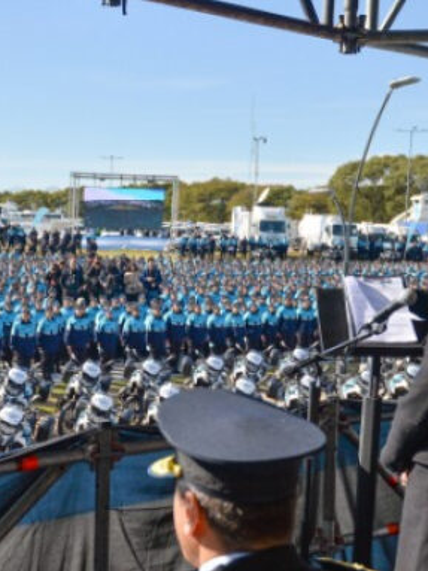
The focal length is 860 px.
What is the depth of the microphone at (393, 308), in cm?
335.4
